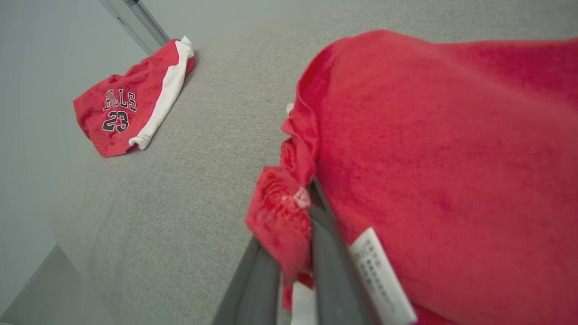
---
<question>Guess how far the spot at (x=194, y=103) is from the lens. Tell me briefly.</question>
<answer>282mm from the camera.</answer>
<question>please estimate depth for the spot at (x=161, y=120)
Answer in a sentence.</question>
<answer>It's roughly 296mm from the lens.</answer>
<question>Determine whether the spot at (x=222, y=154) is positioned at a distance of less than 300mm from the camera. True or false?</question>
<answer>True.</answer>
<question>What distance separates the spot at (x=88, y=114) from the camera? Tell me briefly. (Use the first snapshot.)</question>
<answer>Approximately 321mm.</answer>
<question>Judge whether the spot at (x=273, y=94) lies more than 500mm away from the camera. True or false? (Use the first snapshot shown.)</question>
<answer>False.</answer>
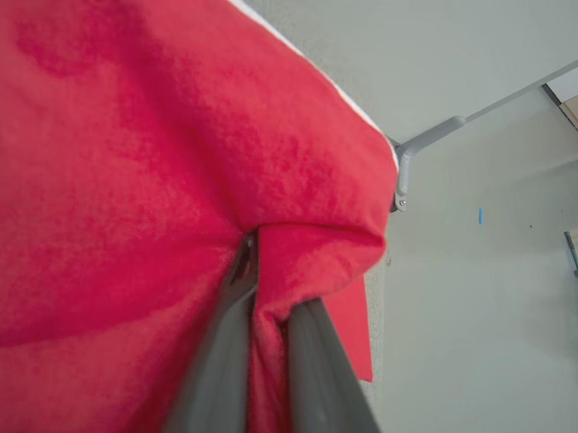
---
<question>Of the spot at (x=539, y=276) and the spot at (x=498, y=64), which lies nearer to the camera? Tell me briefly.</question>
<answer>The spot at (x=498, y=64), it seems.</answer>
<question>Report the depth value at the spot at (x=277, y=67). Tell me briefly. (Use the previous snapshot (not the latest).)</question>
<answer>Approximately 246mm.</answer>
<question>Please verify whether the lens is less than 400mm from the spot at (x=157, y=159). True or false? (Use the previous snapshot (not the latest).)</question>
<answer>True.</answer>
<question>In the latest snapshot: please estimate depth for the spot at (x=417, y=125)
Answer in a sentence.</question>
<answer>The camera is 799mm from the spot at (x=417, y=125).</answer>
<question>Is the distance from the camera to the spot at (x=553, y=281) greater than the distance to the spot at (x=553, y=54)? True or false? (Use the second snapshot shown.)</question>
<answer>True.</answer>
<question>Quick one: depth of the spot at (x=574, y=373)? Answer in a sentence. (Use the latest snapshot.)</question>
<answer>That's 1442mm.</answer>
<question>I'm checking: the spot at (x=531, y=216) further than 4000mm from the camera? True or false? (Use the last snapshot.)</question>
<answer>False.</answer>
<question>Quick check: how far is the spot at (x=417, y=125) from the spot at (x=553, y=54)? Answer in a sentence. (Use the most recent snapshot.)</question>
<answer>I get 280mm.</answer>
